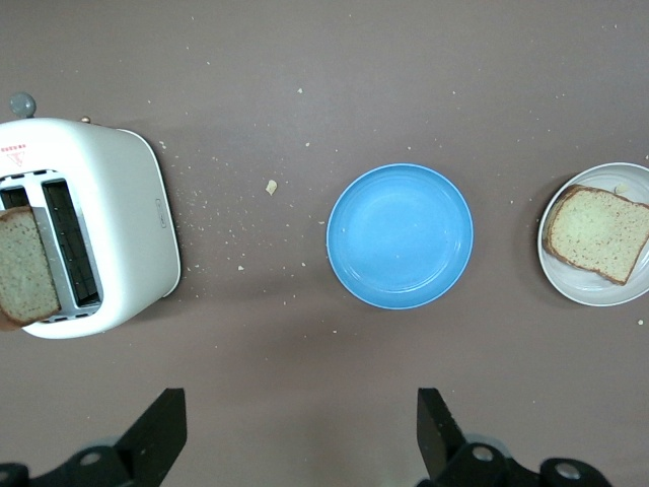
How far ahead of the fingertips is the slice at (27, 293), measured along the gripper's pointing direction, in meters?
about 0.199 meters
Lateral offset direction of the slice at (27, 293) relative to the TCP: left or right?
left
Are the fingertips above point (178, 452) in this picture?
yes
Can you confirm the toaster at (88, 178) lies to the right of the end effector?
no
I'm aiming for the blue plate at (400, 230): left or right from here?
right
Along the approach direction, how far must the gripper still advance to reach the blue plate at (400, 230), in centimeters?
about 39.0 centimeters
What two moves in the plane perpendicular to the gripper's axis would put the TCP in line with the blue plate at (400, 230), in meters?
right by 0.110 meters; up by 0.052 meters
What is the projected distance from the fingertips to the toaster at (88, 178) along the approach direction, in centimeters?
about 22.5 centimeters
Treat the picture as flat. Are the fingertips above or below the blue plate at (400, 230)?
below
